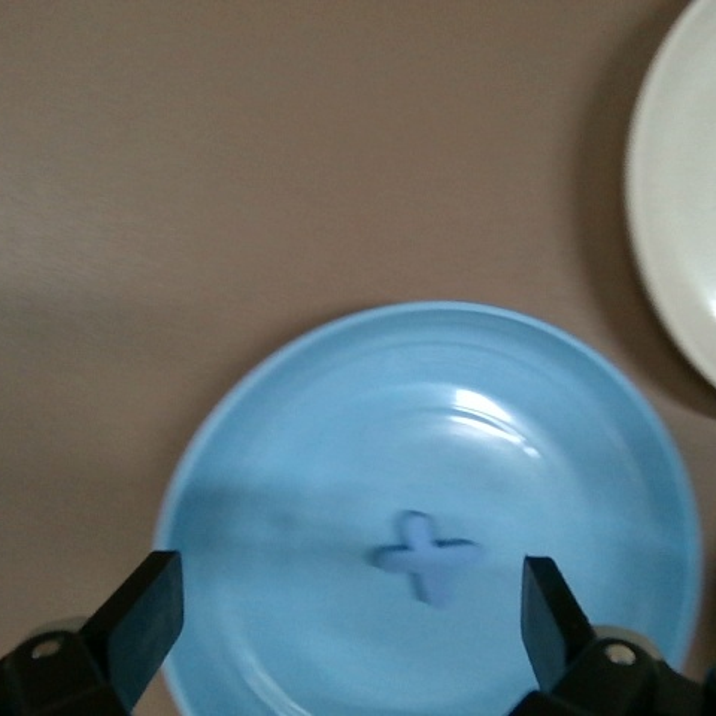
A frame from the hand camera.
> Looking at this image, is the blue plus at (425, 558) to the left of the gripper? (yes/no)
no
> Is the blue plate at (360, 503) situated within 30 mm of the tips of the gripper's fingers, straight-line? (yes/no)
no
